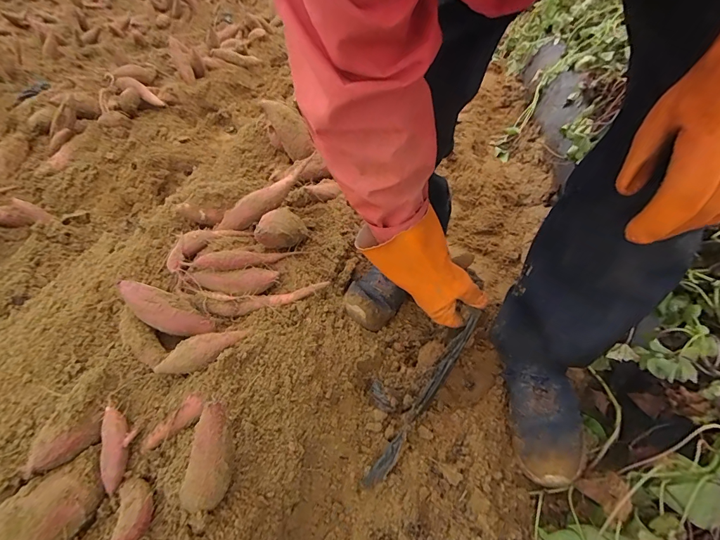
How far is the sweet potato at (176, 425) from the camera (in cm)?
52.8
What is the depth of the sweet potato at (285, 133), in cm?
101.2
